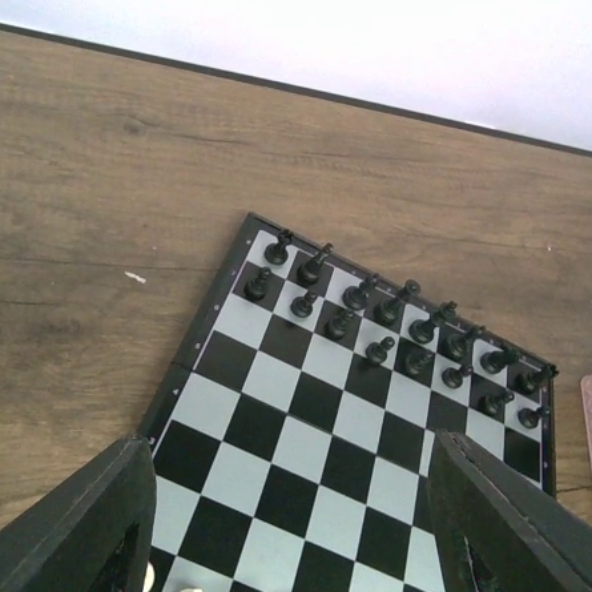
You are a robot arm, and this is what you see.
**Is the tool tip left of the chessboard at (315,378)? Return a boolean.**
True

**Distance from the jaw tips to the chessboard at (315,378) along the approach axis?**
21.2 cm

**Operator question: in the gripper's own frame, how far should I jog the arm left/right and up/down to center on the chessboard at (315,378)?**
1.6 cm right; 13.4 cm down

